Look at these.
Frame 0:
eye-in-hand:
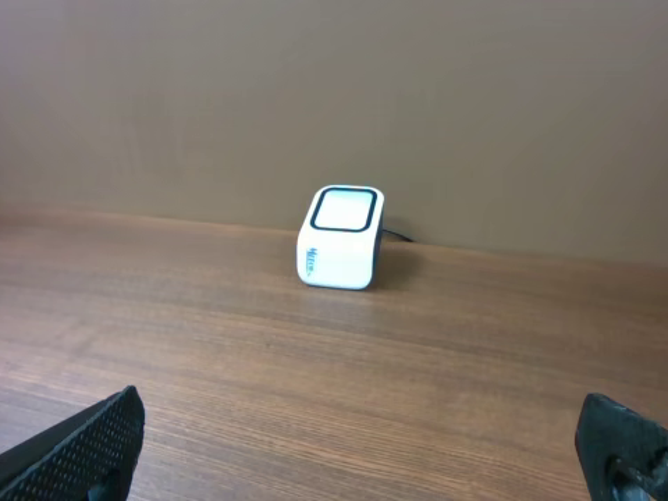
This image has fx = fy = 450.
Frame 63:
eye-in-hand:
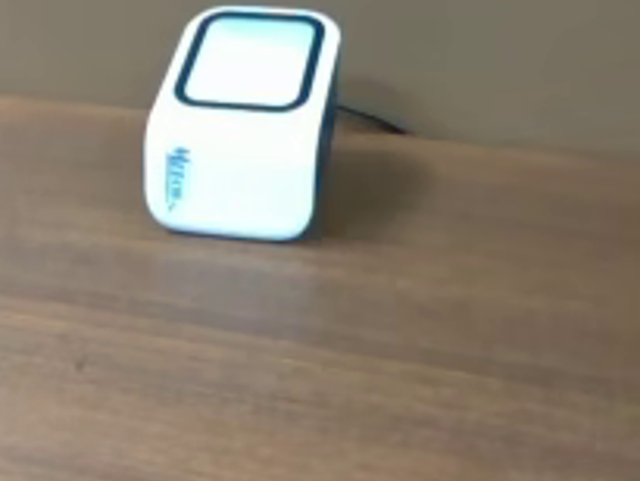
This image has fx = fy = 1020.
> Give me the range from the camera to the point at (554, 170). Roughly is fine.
605 mm
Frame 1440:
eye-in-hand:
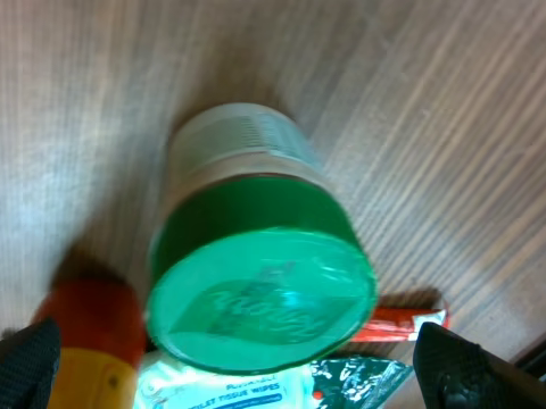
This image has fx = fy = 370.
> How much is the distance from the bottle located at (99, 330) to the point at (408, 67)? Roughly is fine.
182 mm
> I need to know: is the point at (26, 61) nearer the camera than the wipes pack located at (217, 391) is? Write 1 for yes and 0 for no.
1
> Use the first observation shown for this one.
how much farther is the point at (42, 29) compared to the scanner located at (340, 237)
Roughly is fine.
178 mm
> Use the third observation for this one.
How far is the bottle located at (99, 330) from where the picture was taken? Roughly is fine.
167 mm
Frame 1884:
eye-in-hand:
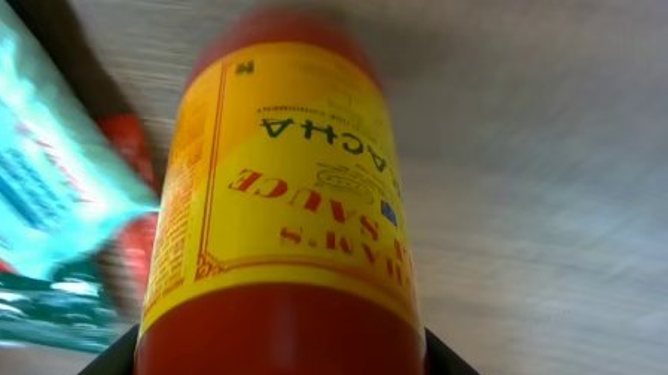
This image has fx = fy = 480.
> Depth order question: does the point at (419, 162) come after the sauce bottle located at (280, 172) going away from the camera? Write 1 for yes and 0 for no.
1
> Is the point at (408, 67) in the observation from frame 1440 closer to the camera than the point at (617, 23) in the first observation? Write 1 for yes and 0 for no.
1
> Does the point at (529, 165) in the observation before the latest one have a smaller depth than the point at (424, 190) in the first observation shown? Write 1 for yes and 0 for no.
1
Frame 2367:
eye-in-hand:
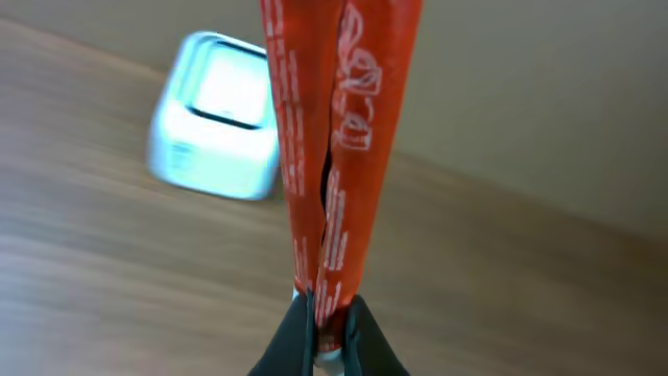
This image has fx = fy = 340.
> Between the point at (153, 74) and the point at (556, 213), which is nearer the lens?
The point at (153, 74)
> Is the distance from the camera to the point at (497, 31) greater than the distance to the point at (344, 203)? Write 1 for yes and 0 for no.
1
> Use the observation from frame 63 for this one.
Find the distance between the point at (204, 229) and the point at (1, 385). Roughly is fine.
145 mm
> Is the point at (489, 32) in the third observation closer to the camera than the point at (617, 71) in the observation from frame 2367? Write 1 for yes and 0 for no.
1
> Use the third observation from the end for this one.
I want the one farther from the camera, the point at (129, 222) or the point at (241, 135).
The point at (129, 222)
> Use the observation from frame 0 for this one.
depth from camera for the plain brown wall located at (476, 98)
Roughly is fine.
536 mm
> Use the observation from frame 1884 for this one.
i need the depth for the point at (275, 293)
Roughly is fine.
67 mm
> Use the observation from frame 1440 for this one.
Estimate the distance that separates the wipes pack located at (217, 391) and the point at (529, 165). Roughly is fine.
218 mm
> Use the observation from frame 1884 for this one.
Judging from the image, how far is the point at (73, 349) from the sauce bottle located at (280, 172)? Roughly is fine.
267 mm
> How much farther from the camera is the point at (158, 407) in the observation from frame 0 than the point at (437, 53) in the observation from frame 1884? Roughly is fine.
187 mm
